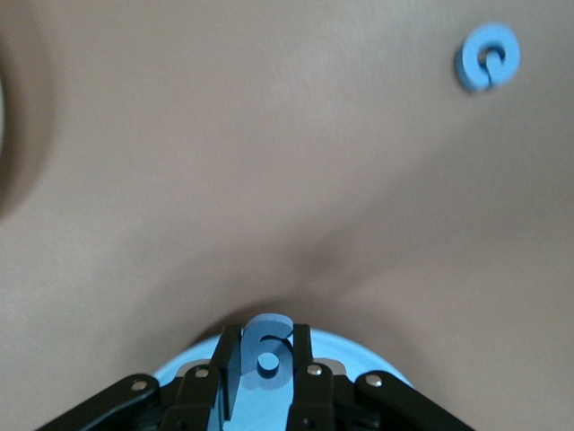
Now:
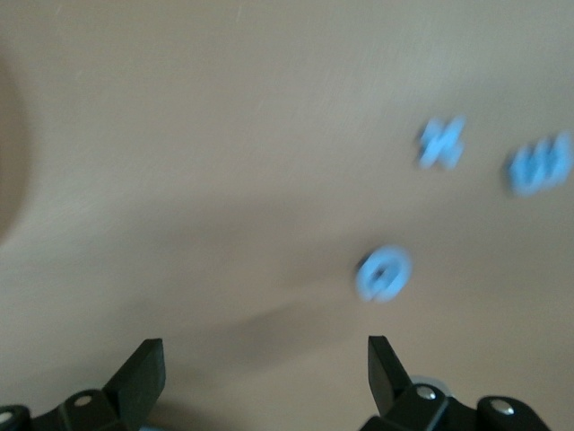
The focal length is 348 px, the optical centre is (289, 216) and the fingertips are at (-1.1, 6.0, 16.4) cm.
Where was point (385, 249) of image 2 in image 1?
[477, 33]
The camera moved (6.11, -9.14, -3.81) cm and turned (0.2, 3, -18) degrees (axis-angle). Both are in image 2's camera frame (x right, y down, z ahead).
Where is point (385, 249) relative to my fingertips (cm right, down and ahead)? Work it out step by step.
Same point in image 1: (477, 33)
Lens distortion: small
Corrected for the turn = (477, 33) rotated by (-0.2, -3, 18) degrees = (499, 102)
Shift in y = 102 − 249 = -147 px
Pixels from centre = 102 − 216 = -114 px
Depth = (focal length × move down − pixels from centre × move ahead) / shift = (348 × (-9.14) − (-114) × (-3.81)) / (-147) = (-3180.72 − 434.34) / (-147) = -3615.06 / (-147) = 24.6 cm
Right of the camera = (x − centre x) × depth / focal length = (385 − 289) × 24.6 / 348 = 6.8 cm
Down from the camera = (y − centre y) × depth / focal length = (249 − 216) × 24.6 / 348 = 2.3 cm
From the fingertips = (right, down, depth) − fingertips = (6.8, 2.3, 24.6) − (-1.1, 6.0, 16.4) = (7.9, -3.7, 8.2) cm
Between the fingers? no
